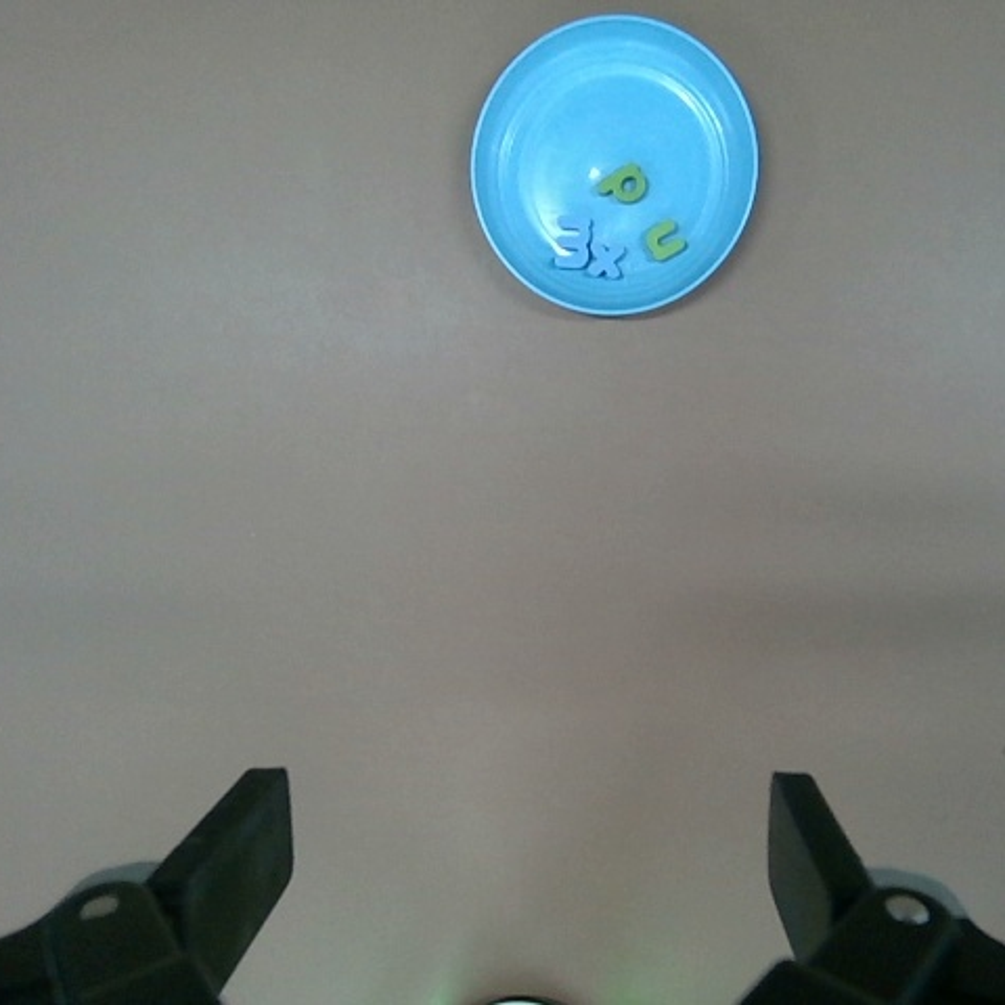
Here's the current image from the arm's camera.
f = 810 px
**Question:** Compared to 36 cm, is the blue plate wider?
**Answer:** no

